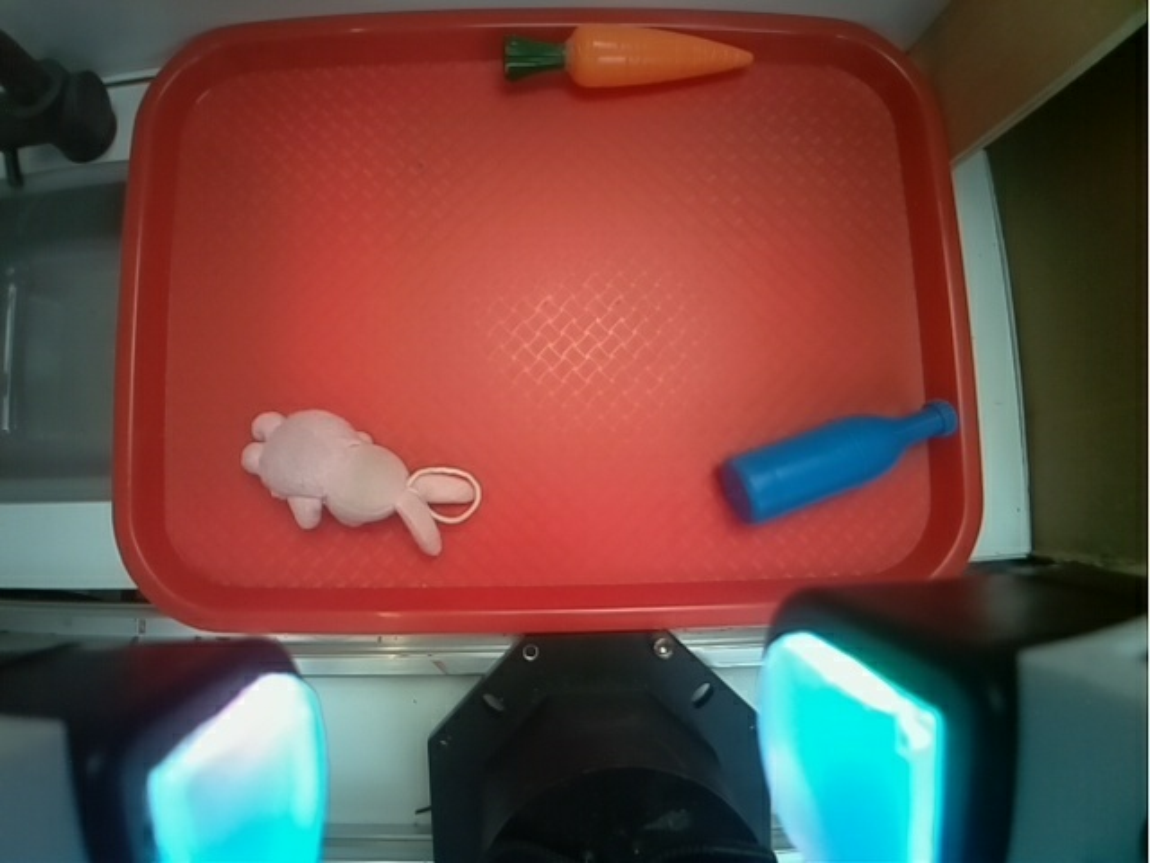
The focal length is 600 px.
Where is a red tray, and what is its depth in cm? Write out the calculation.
Location: (538, 270)
Edges: (119, 329), (965, 312)
Size in pixels = sqrt((965 - 119)**2 + (329 - 312)**2) = 846 px
Actual size ~ 40.1 cm
Distance = focal length * actual size / size in pixels = 600 * 40.1 / 846 = 28.4 cm
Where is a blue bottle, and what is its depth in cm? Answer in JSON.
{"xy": [832, 462], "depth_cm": 26.1}
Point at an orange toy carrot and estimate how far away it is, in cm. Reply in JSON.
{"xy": [633, 56], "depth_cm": 27.4}
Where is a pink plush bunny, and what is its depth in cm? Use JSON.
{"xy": [349, 477], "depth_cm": 25.7}
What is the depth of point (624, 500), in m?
0.28
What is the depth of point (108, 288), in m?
0.29
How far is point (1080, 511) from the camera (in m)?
0.26
